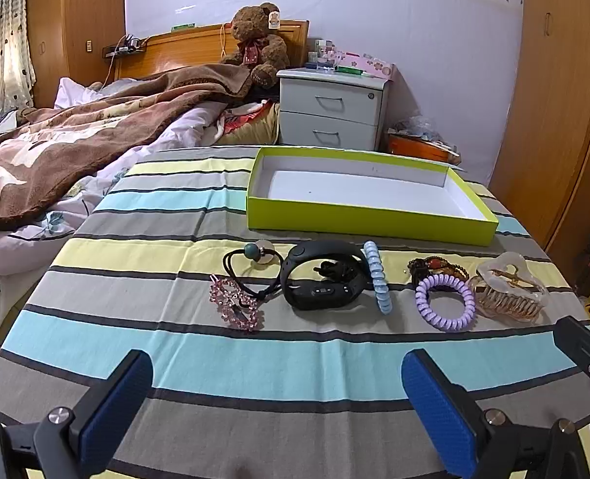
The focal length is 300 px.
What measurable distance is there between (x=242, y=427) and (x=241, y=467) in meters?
0.024

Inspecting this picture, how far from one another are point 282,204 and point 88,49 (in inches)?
88.60

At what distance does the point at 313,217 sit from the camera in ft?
0.925

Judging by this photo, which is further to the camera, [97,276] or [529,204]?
[529,204]

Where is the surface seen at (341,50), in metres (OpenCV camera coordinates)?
(0.251, -0.968, 1.306)

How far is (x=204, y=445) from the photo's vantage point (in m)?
0.127

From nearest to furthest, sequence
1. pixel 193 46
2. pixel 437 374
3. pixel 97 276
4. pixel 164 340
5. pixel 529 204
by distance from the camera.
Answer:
1. pixel 437 374
2. pixel 164 340
3. pixel 97 276
4. pixel 529 204
5. pixel 193 46

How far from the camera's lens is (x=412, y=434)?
137 mm

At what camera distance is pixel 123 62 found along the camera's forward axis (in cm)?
164.8

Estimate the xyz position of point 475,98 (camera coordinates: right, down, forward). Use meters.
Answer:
(0.899, -0.713, 1.174)

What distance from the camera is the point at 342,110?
1040 mm

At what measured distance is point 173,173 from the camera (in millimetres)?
396

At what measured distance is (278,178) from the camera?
38.2 centimetres

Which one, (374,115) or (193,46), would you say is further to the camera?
(193,46)

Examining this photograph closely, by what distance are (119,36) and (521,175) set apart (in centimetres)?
261.0

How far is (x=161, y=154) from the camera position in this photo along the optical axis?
461mm

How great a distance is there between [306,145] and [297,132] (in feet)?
0.202
